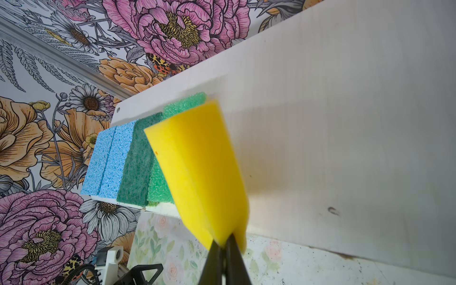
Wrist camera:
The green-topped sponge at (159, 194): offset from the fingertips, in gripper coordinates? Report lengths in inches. left 2.9 inches, down 1.3 inches, forward 2.9 inches
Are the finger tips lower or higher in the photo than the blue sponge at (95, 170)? lower
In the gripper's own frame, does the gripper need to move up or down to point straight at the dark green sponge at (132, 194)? down
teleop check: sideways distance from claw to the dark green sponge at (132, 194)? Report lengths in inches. left 4.7 inches
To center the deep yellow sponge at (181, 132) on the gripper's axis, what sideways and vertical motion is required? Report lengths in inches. left 0.8 inches, up 2.4 inches
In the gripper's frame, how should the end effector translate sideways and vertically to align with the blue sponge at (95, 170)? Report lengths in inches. left 9.4 inches, down 3.0 inches
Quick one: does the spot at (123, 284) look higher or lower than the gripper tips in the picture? lower
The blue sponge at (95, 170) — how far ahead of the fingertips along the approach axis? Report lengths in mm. roughly 183 millimeters
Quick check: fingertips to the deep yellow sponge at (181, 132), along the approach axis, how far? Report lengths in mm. roughly 7 millimeters
